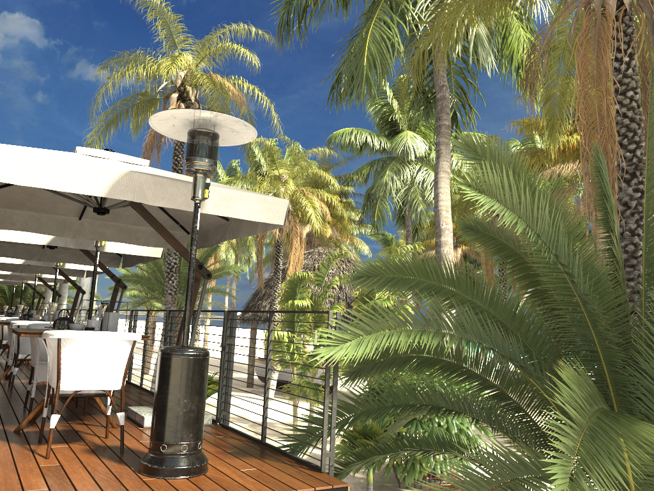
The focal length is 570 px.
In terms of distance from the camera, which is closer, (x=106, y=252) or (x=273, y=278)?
(x=106, y=252)

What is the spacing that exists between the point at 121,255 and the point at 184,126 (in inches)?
241

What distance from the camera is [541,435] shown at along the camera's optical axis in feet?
15.0

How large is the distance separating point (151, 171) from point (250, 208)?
81cm

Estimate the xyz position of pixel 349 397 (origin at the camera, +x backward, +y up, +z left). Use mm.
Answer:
(-4281, -1229, -167)

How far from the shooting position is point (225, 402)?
4865 millimetres

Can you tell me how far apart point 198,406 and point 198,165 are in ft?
4.84

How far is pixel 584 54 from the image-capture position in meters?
6.36

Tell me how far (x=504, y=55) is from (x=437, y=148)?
332 centimetres

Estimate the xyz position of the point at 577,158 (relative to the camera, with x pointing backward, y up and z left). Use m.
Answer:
(-17.13, 2.29, -7.58)

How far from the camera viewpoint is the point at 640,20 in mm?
7311

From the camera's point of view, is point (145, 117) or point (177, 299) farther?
point (145, 117)

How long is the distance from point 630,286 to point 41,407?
6.02m

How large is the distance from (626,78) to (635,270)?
7.44ft

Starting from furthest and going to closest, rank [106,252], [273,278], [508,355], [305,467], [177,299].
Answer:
[273,278] > [177,299] > [106,252] > [508,355] > [305,467]

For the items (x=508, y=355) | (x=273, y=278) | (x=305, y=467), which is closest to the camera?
(x=305, y=467)

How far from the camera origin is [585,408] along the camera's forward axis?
271 cm

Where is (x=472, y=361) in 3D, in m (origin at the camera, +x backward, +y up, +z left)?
(-5.07, -1.13, -1.31)

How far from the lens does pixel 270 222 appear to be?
4.42 meters

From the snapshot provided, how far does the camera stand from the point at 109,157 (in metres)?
4.70

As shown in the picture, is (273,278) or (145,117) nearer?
(145,117)

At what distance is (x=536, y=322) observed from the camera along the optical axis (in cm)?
506

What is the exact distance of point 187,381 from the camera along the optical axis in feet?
10.9
